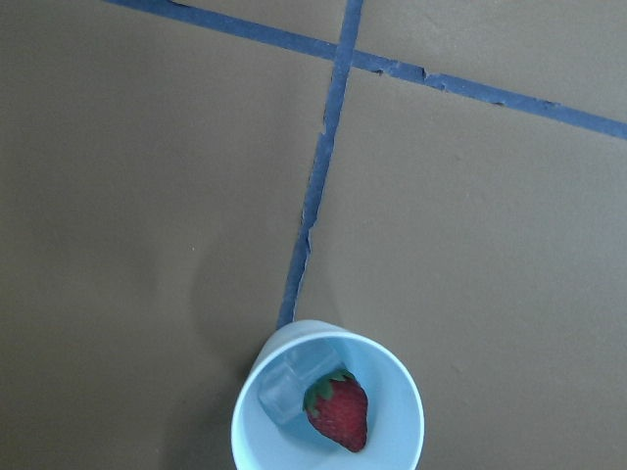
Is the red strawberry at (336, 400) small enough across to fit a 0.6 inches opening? No
